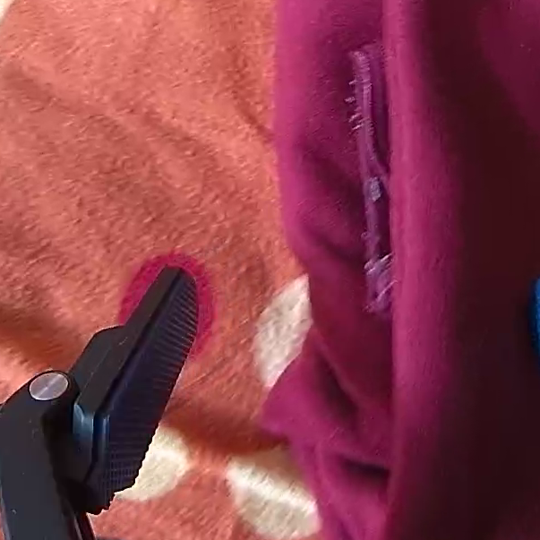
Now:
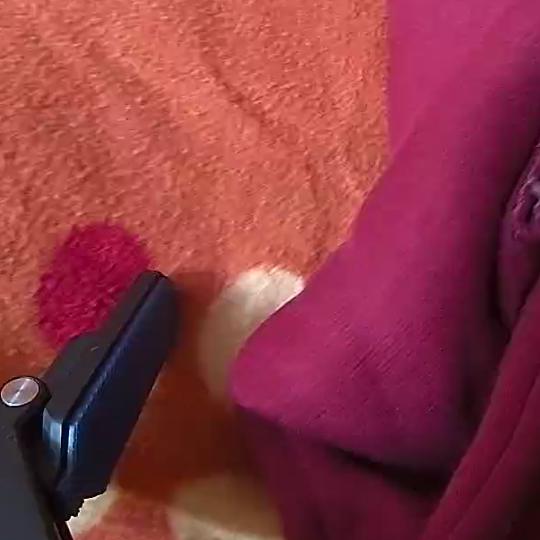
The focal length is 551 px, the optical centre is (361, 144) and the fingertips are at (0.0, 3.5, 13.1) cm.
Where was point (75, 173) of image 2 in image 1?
[143, 218]
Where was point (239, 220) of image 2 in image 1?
[282, 240]
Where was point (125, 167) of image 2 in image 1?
[184, 208]
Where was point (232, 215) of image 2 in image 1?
[276, 236]
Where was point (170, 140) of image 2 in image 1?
[218, 181]
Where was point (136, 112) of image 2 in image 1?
[188, 163]
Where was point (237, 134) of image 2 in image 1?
[274, 168]
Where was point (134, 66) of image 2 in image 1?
[182, 126]
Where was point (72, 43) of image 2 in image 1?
[130, 115]
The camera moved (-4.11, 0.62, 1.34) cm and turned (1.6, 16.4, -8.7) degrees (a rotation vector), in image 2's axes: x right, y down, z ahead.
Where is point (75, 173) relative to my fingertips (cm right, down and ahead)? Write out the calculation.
Match in image 1: (143, 218)
Lens distortion: noticeable, but triangulation still works here
With the camera's turn undone = (143, 218) rotated by (-1.6, -16.4, 8.7) degrees = (-83, 195)
Parallax in x = -83 - 75 = -158 px
Pixels from centre = -83 - 361 = -444 px
Depth = (focal length * move right - pixels from centre * move ahead) / parallax = (551 * (-4.11) - (-444) * 1.34) / (-158) = (-2264.61 - (-594.96)) / (-158) = -1669.65 / (-158) = 10.6 cm
Right of the camera ≈ -6.1 cm
Down from the camera ≈ 0.6 cm
Offset = (right, down, depth) - fingertips = (-6.1, 0.6, 10.6) - (0.0, 3.5, 13.1) = (-6.1, -2.9, -2.5) cm
Would the fingertips close on that exact spot? no
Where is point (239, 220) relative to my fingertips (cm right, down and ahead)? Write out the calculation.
Match in image 1: (282, 240)
Lens distortion: small
With the camera's turn undone = (282, 240) rotated by (-1.6, -16.4, 8.7) degrees = (92, 238)
Parallax in x = 92 - 239 = -147 px
Pixels from centre = 92 - 361 = -269 px
Depth = (focal length * move right - pixels from centre * move ahead) / parallax = (551 * (-4.11) - (-269) * 1.34) / (-147) = (-2264.61 - (-360.46)) / (-147) = -1904.15 / (-147) = 13.0 cm
Right of the camera = (x - centre x) * depth / focal length = (239 - 361) * 13.0 / 551 = -2.9 cm
Down from the camera = (y - centre y) * depth / focal length = (220 - 144) * 13.0 / 551 = 1.8 cm
Offset = (right, down, depth) - fingertips = (-2.9, 1.8, 13.0) - (0.0, 3.5, 13.1) = (-2.9, -1.7, -0.1) cm
Would the fingertips close on that exact spot? maybe
